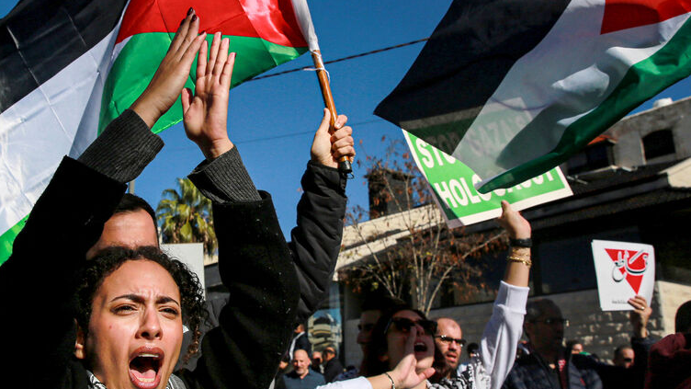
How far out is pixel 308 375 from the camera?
7.71 m

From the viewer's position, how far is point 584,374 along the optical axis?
15.2 feet

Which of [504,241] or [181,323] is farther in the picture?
[504,241]

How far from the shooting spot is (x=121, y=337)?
1.68 meters

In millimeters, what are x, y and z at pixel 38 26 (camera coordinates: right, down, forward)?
(-1689, -925, 3636)

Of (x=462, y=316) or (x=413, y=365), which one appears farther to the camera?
(x=462, y=316)

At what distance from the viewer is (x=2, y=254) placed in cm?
330

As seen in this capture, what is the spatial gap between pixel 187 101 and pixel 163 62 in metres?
0.14

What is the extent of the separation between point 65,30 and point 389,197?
47.4 feet

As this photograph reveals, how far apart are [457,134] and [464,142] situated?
5 centimetres

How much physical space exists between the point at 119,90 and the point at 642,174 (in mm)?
17475

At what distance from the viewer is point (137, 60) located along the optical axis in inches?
148

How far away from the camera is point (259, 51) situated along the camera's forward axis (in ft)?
11.9

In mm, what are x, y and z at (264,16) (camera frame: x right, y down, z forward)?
(-449, -985, 3625)

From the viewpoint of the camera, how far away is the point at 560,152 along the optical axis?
327 cm

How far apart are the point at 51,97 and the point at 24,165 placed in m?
0.42

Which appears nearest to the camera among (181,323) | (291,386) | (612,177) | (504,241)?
(181,323)

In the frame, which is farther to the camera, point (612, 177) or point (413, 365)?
point (612, 177)

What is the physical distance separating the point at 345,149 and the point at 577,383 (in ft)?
9.77

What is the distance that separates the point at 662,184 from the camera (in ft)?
45.9

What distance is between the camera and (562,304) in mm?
14778

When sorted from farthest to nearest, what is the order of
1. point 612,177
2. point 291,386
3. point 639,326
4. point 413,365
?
1. point 612,177
2. point 291,386
3. point 639,326
4. point 413,365

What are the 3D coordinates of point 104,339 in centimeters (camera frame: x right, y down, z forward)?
(-61, 37, 168)
